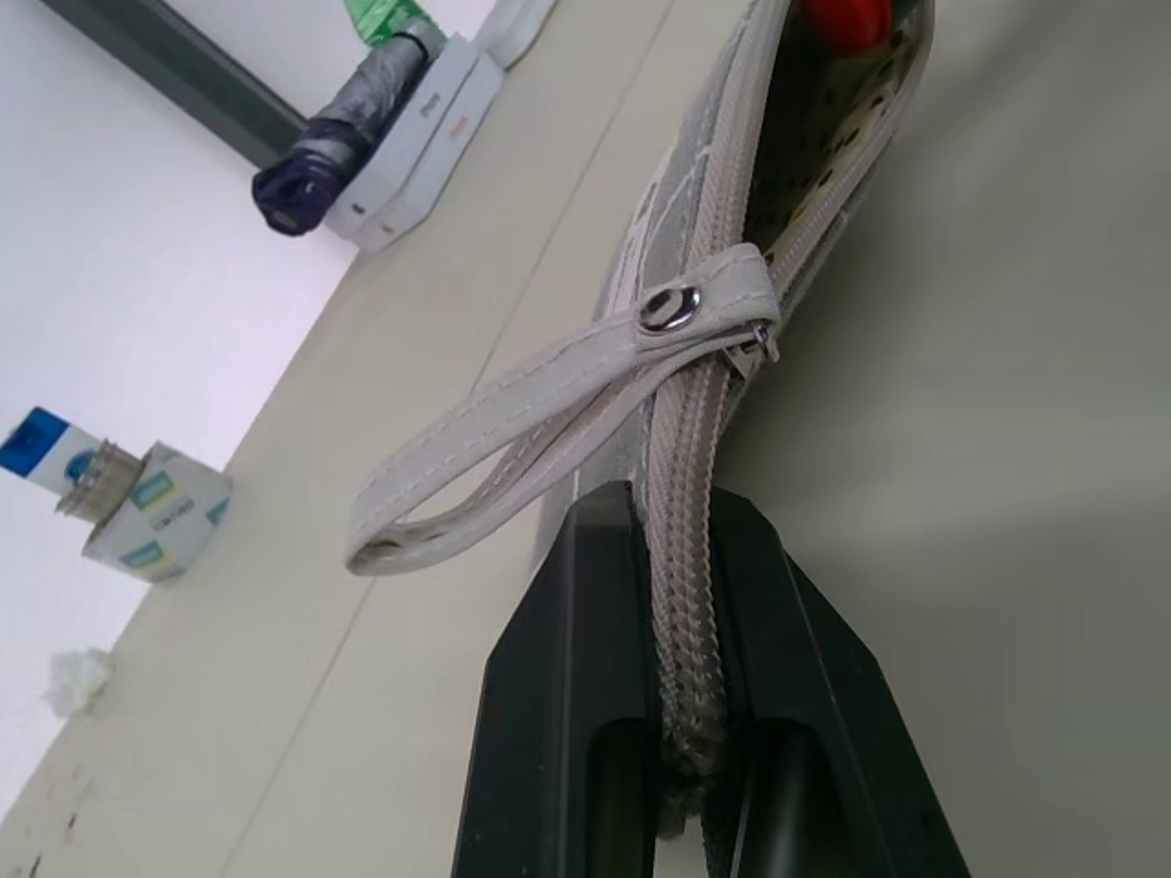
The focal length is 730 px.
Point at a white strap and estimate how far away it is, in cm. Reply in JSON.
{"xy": [558, 403], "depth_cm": 8.4}
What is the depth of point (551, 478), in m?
0.096
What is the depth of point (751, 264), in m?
0.077
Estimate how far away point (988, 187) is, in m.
0.157
